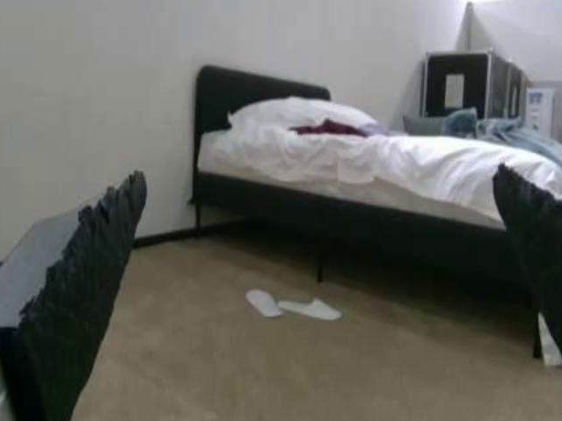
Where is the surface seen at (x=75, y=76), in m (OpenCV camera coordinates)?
(-1.024, -0.505, 2.121)

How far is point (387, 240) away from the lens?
190.3 cm

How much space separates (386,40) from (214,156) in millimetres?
2682

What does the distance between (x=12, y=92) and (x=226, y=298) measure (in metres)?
1.19

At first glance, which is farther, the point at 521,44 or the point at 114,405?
the point at 521,44

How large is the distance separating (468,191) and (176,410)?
3.939 ft

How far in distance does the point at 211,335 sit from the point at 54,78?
1270 millimetres

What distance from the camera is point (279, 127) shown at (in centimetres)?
251.6

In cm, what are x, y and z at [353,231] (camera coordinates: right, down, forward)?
(34.3, 7.2, 202.2)

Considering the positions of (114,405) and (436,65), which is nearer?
(114,405)

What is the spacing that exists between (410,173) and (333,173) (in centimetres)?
39.4

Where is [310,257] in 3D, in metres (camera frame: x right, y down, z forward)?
(0.178, 0.200, 2.510)

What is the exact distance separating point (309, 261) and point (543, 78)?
4.74 meters

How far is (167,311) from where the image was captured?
1710mm

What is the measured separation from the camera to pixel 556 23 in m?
5.37

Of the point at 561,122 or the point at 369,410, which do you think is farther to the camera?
the point at 561,122

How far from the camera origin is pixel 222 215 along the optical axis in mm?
2922

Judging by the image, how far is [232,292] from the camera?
1937mm

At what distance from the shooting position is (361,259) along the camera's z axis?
2.52 metres

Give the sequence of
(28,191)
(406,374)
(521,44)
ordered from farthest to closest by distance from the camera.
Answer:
(521,44) → (28,191) → (406,374)

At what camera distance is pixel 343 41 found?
387.4cm

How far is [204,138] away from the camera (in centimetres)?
270.4

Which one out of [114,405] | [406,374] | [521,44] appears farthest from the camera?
[521,44]
